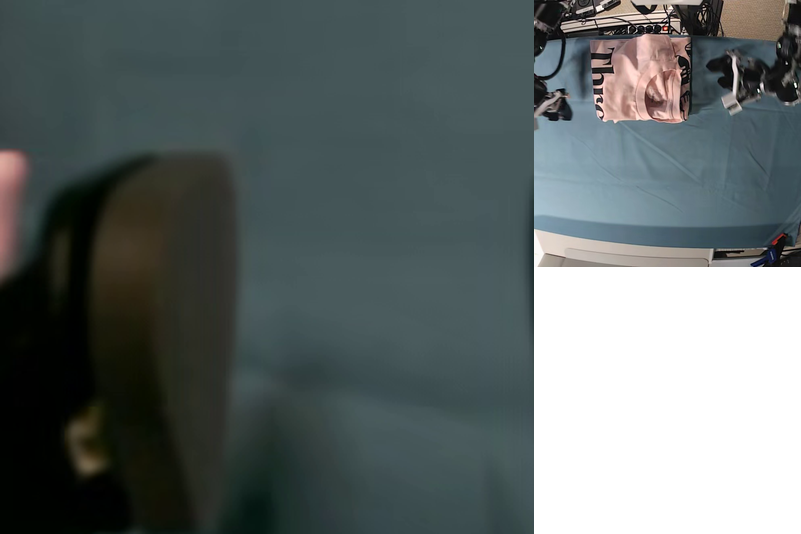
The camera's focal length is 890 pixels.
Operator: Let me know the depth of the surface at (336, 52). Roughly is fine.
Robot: 19cm
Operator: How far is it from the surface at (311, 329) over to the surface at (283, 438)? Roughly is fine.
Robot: 2cm
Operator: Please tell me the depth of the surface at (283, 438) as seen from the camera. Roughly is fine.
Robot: 18cm
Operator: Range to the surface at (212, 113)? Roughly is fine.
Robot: 20cm
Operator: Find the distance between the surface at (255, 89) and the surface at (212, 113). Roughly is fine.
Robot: 1cm
